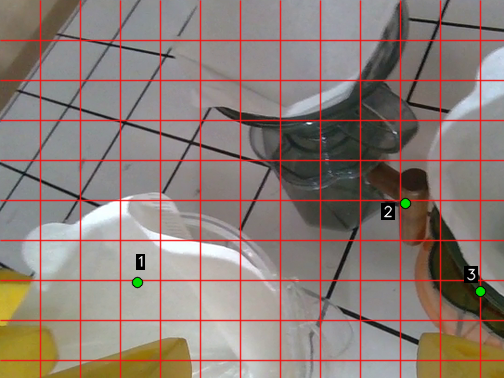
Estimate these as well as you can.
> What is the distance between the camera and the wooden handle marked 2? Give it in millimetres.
227 millimeters
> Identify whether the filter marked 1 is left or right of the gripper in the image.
left
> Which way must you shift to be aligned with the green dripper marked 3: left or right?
right
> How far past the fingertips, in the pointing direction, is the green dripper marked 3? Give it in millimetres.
32 millimeters
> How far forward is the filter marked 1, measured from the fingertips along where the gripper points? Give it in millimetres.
51 millimeters
